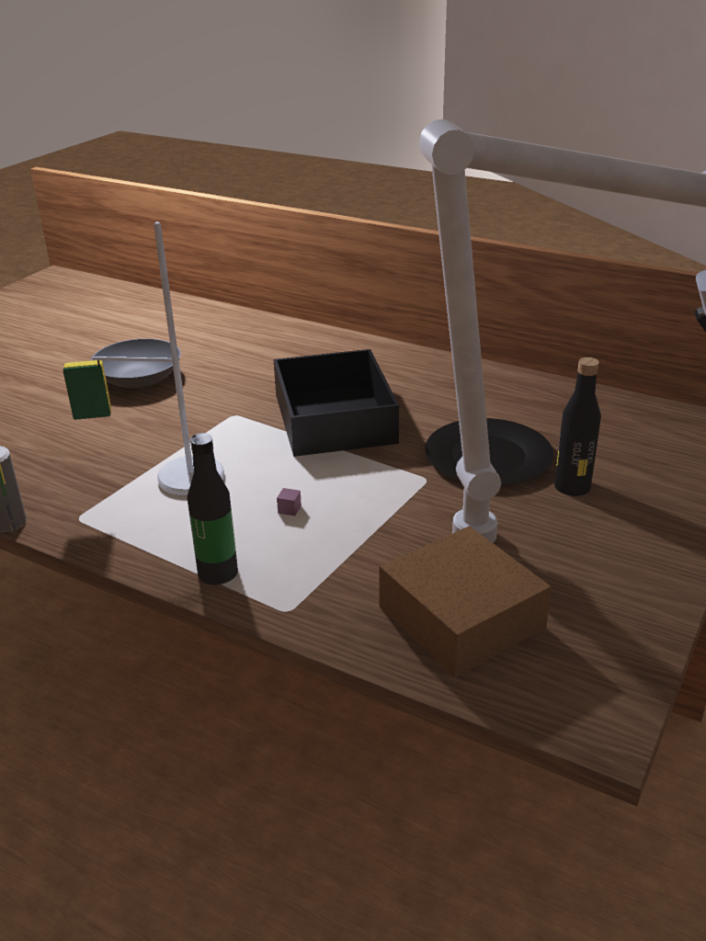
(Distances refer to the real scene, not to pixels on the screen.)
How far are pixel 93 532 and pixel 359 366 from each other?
0.64 metres

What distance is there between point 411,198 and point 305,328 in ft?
12.25

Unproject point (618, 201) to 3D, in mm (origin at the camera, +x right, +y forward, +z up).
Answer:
(1430, 5029, 1450)

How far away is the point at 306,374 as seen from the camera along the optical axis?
1833 mm

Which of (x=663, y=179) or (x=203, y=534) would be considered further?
(x=203, y=534)

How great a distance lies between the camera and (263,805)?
6.512 feet

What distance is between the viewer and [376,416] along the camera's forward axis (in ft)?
5.40

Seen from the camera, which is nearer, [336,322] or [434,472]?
[434,472]

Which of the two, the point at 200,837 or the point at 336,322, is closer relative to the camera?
the point at 200,837

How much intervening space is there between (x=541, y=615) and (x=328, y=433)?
1.826 ft

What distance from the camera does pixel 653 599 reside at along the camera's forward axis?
4.326 feet

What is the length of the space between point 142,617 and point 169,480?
102.4cm

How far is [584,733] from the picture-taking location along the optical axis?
1118 millimetres

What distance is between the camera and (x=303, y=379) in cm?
183.8

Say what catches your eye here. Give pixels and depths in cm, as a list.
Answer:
- bottle (579, 434): 147.4 cm

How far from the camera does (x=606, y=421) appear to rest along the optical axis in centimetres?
174.1

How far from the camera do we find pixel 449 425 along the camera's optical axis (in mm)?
1712

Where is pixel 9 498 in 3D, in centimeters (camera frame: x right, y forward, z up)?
(-53.4, 145.0, -4.4)
